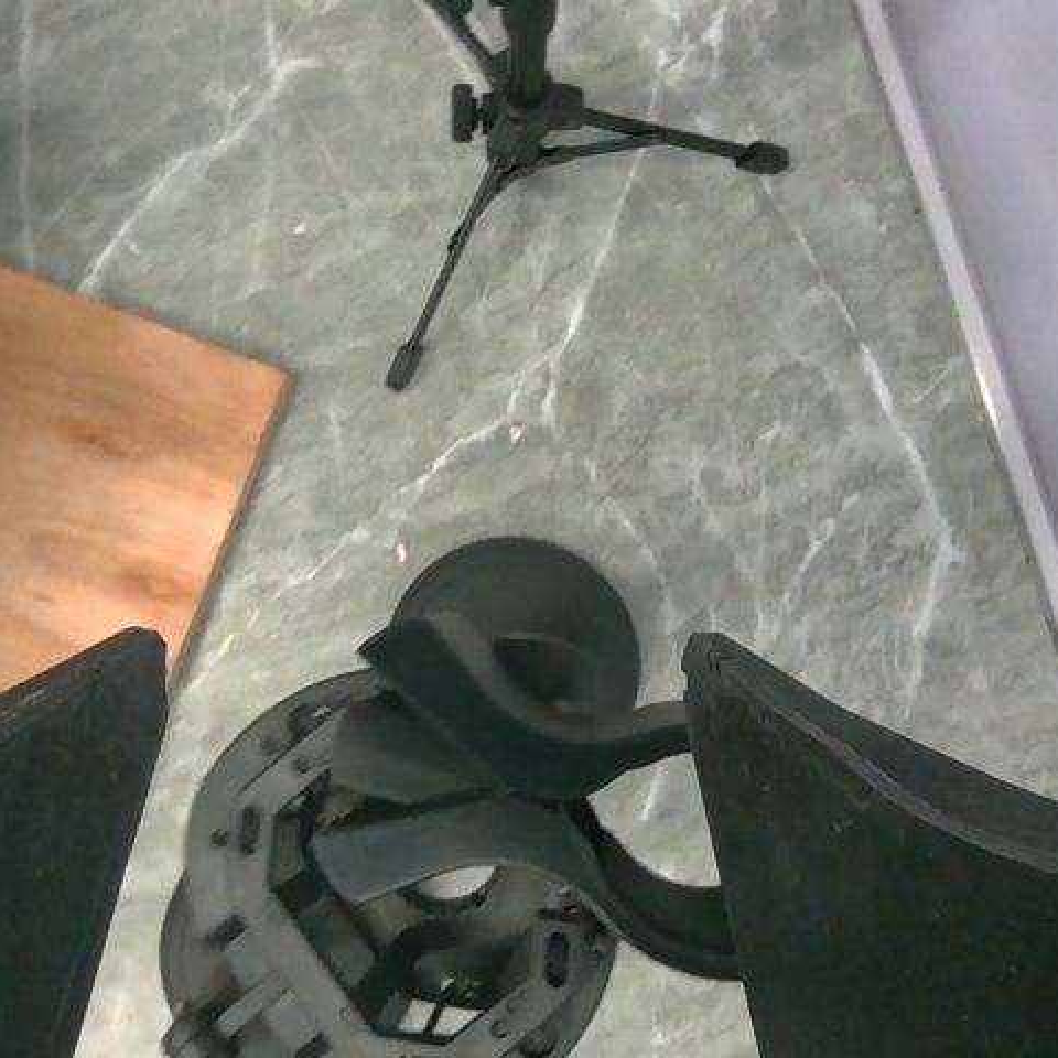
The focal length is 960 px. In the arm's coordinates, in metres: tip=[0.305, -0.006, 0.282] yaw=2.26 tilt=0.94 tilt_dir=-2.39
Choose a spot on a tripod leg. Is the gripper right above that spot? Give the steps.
Tripod leg: at (494, 181)
Where the gripper would land: (435, 636)
Offset right in the picture ≈ 0.002 m
Offset up in the picture ≈ 0.178 m
Picture right, in the arm's axes = (cos(yaw), sin(yaw)) = (cos(2.26), sin(2.26)) = (-0.636, 0.772)
Picture up, in the arm's axes = (-sin(yaw), cos(yaw)) = (-0.772, -0.636)
Move = offset right × picture right + offset up × picture up = 0.002 × (-0.636, 0.772) + 0.178 × (-0.772, -0.636) = (-0.139, -0.112) m
Target = tip + move = (0.305, -0.006) + (-0.139, -0.112) = (0.166, -0.118) m
Length of the move = √((-0.139)² + (-0.112)²) = 0.179 m
Lined up (within 0.02 m)? 0.179 ≥ 0.02, so no
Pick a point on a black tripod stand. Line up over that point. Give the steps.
Black tripod stand: at (532, 109)
Where the gripper would land: (435, 636)
Offset right in the picture ≈ 0.018 m
Offset up in the picture ≈ 0.187 m
Picture right, in the arm's axes = (cos(yaw), sin(yaw)) = (cos(2.26), sin(2.26)) = (-0.636, 0.772)
Picture up, in the arm's axes = (-sin(yaw), cos(yaw)) = (-0.772, -0.636)
Move = offset right × picture right + offset up × picture up = 0.018 × (-0.636, 0.772) + 0.187 × (-0.772, -0.636) = (-0.156, -0.105) m
Target = tip + move = (0.305, -0.006) + (-0.156, -0.105) = (0.149, -0.111) m
Length of the move = √((-0.156)² + (-0.105)²) = 0.188 m
Lined up already (within 0.02 m)? 0.188 ≥ 0.02, so no
